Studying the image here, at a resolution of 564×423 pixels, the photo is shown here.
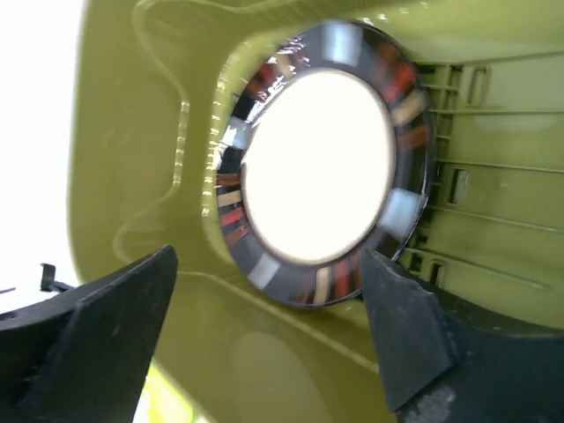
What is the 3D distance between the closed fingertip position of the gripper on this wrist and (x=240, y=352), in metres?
0.104

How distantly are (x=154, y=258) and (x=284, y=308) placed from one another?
0.572ft

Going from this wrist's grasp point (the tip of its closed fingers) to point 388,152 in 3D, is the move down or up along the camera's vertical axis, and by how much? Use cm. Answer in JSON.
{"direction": "up", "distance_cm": 5.9}

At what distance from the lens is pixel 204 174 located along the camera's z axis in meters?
0.398

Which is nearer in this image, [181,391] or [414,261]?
[181,391]

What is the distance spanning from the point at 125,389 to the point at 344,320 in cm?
19.1

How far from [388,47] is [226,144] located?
7.28 inches

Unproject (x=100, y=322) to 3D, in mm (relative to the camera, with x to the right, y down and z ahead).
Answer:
(-47, 27, 88)

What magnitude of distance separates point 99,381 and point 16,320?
0.091ft

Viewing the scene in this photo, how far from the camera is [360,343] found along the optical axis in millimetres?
238

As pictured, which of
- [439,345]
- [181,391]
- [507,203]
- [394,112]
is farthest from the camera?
[394,112]

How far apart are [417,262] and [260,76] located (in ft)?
0.693

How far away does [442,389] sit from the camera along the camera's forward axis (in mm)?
76

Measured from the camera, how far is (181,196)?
1.256ft

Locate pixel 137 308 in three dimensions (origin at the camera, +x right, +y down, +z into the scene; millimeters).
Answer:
(-47, 30, 111)

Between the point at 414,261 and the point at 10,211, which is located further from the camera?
the point at 10,211

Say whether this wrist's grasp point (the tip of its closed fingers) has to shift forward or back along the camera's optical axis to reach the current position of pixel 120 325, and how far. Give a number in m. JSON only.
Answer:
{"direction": "back", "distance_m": 0.051}

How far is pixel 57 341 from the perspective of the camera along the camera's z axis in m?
0.071

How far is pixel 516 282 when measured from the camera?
0.201m

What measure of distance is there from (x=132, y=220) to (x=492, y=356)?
343 mm

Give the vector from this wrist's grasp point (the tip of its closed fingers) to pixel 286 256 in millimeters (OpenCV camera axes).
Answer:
(10, 17, 144)

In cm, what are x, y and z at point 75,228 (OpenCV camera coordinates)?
(-19.0, 1.1, 31.4)

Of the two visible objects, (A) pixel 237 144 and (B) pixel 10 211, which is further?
(B) pixel 10 211

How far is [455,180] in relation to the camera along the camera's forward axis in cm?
22.3

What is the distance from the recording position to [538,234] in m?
0.193

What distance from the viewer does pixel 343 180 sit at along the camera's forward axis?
10.25 inches

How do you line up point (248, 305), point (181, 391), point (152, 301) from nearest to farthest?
point (152, 301) → point (181, 391) → point (248, 305)
